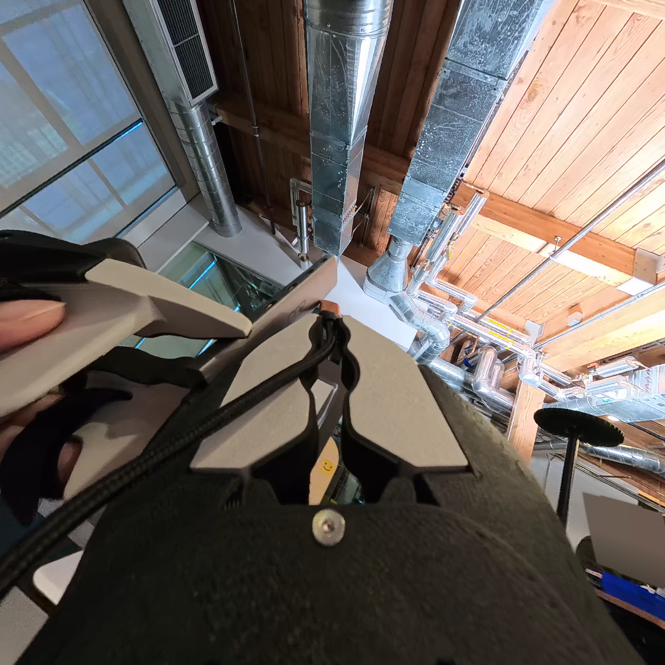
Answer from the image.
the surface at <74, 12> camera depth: 2009 mm
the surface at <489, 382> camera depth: 3136 mm
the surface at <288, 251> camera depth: 3477 mm
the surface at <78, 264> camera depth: 95 mm
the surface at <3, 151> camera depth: 2015 mm
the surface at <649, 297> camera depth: 1998 mm
